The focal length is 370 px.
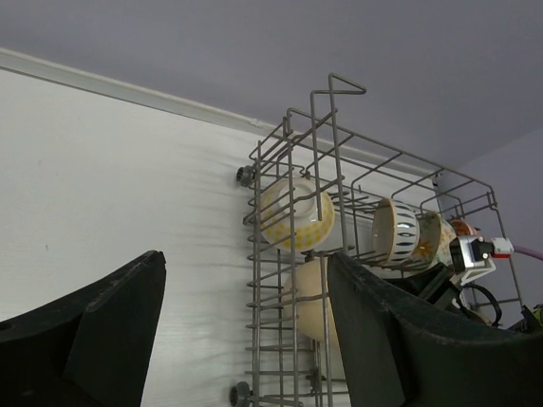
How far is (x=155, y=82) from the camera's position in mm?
597

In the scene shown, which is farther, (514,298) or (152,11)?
(514,298)

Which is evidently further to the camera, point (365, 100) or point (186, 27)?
point (365, 100)

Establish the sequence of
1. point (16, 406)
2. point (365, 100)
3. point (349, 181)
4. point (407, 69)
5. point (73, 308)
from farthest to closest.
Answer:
point (349, 181), point (365, 100), point (407, 69), point (73, 308), point (16, 406)

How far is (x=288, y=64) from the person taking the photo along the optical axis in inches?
22.94

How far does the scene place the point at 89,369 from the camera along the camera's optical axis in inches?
3.18

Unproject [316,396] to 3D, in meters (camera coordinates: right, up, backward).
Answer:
(0.066, -0.281, -0.529)

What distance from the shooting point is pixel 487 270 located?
1.344 feet

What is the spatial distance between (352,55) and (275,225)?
286 mm

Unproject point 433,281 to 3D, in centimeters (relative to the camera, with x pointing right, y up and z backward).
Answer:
(17.4, -8.4, -40.0)

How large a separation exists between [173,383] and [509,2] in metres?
0.668

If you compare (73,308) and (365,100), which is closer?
(73,308)

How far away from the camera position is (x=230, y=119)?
2.214 ft

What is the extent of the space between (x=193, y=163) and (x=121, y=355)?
52.0 centimetres

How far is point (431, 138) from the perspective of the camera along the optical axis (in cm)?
80.4

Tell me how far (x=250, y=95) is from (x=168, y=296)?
35.9 cm

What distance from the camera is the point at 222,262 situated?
0.560 meters

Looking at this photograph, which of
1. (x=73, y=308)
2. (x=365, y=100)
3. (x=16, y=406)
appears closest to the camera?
(x=16, y=406)

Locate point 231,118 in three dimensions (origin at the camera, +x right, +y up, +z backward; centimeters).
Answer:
(-7.3, 15.4, -67.7)

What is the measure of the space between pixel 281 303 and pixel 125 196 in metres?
0.266

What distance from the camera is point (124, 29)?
19.90 inches

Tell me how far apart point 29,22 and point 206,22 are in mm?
232

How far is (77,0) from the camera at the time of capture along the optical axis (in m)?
0.463
